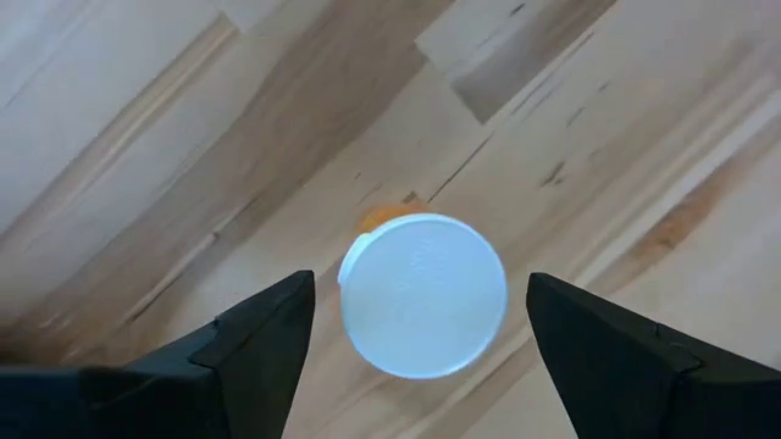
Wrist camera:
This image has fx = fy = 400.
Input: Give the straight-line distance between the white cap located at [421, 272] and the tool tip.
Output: 0.6 cm
